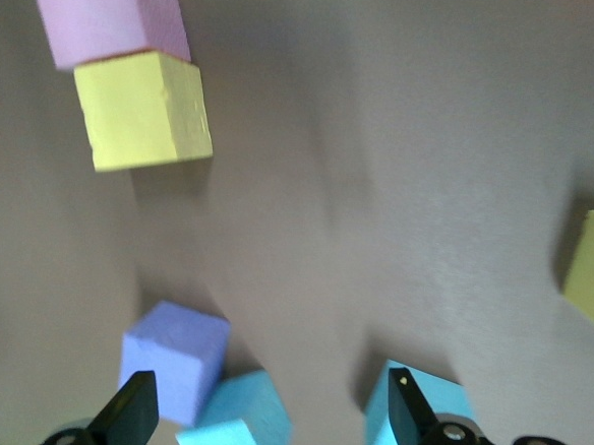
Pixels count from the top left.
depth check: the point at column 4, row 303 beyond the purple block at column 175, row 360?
Yes.
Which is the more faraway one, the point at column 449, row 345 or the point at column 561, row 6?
The point at column 449, row 345.
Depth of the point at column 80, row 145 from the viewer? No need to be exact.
31 centimetres.
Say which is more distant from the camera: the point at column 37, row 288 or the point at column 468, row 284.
The point at column 37, row 288.
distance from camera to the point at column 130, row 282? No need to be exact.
33 centimetres.
